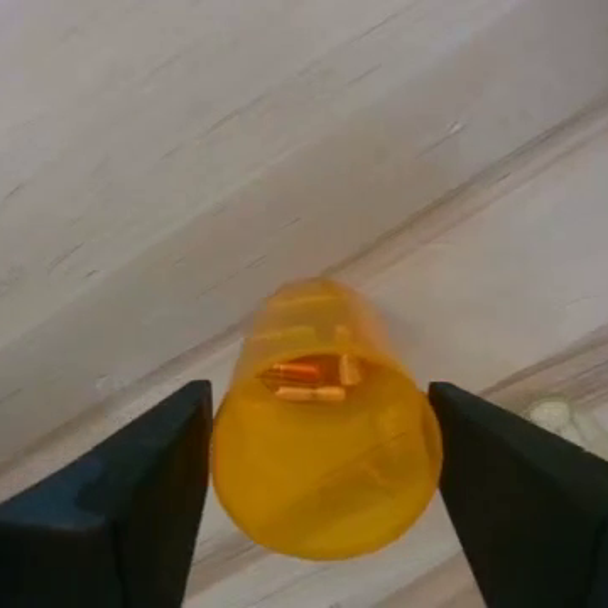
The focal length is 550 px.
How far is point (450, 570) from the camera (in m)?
0.179
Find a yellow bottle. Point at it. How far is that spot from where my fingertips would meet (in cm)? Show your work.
Where the fingertips would meet: pixel (322, 404), depth ≈ 11.0 cm
Yellow bottle: pixel (328, 445), depth ≈ 11.1 cm
Ahead = object depth − fingertip depth = 11.1 − 11.0 = 0.1 cm
Right of the fingertips ≈ 0.1 cm
Down from the fingertips ≈ 0.8 cm
Total distance = √(ahead² + right² + down²) = √(0.1² + 0.1² + 0.8²) = 0.8 cm
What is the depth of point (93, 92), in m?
0.142
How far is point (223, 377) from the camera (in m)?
0.163
